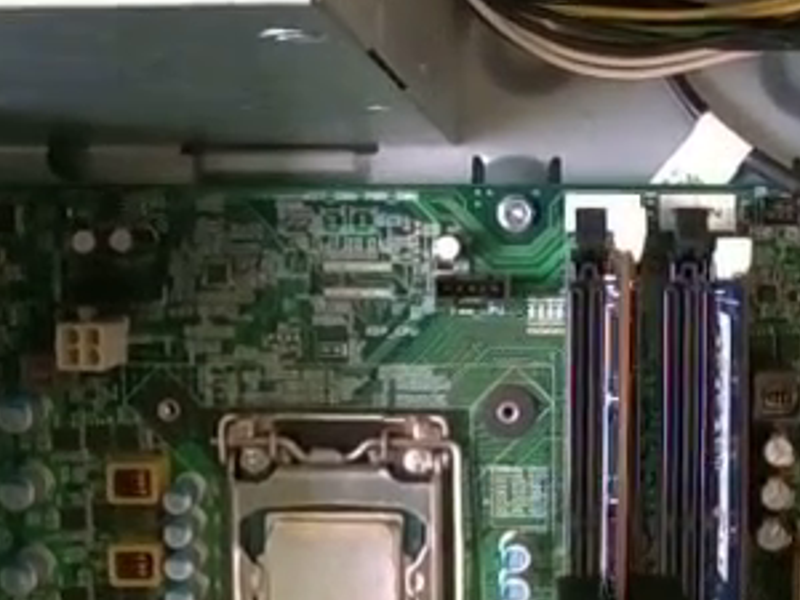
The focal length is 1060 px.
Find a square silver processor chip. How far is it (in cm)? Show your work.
Location: (329, 561)
Edges: (262, 585), (404, 585)
Span in the image = 404 − 262 = 142 px
True span ≈ 3.1 cm
Distance from the camera = focal length × true span ÷ span in the image = 1060 × 3.1 ÷ 142 = 23.1 cm
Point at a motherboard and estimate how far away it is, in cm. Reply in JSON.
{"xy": [140, 468], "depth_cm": 22.6}
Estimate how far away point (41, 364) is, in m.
0.228
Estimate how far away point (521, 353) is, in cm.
23.2
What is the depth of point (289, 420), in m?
0.231
